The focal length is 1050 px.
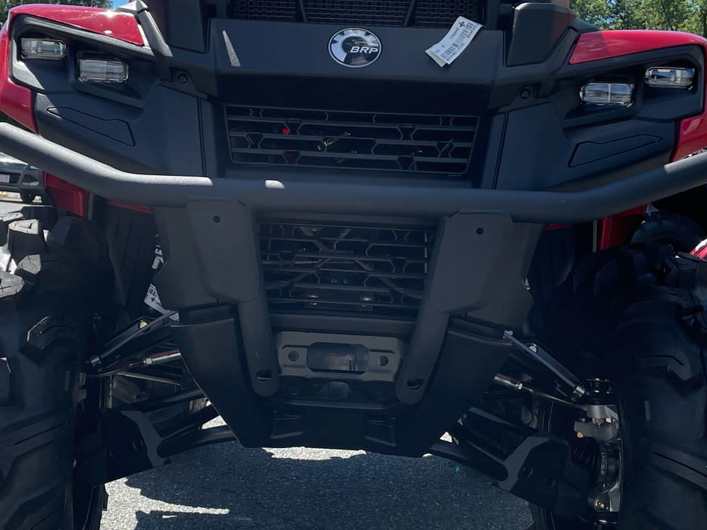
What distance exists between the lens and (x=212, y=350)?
221 centimetres

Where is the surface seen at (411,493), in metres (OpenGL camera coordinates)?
(0.21, -0.86, -3.96)

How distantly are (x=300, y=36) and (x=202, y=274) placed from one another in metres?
0.53

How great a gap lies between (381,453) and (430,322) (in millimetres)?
486

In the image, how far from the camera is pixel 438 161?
7.31ft

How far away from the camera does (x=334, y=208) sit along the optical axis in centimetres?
207

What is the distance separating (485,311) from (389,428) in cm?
46

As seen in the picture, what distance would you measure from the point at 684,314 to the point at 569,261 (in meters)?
0.47

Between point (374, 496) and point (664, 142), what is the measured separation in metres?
2.06

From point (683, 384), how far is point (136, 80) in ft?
4.25

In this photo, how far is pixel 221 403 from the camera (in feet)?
7.57

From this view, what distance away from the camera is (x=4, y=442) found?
7.03ft

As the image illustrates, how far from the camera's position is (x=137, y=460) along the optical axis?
255 cm

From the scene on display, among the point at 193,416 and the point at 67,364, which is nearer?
the point at 67,364

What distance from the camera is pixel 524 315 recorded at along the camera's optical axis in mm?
2237

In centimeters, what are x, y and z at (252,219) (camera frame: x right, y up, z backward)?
(-20, 9, -210)

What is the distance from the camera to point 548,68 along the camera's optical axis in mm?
2188

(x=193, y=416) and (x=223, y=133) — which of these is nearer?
(x=223, y=133)

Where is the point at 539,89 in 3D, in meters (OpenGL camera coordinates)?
(0.39, 0.37, -2.22)

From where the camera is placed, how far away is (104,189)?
2081 mm
